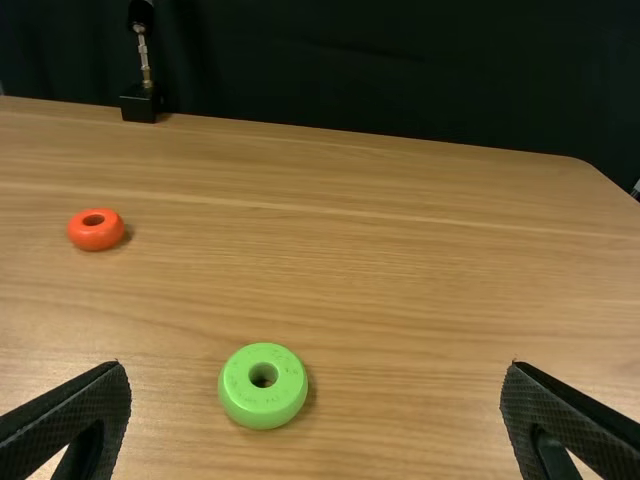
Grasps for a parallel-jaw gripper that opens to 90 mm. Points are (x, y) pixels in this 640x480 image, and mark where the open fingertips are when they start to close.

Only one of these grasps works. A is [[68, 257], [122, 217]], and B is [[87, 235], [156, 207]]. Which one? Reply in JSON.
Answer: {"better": "A", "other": "finger_hits_object"}

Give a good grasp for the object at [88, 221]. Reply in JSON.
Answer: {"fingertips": [[55, 245], [137, 227]]}

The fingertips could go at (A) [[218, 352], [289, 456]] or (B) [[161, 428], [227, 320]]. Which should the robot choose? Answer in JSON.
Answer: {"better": "A", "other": "misses"}

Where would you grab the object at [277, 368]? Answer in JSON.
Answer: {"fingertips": [[201, 391], [323, 393]]}

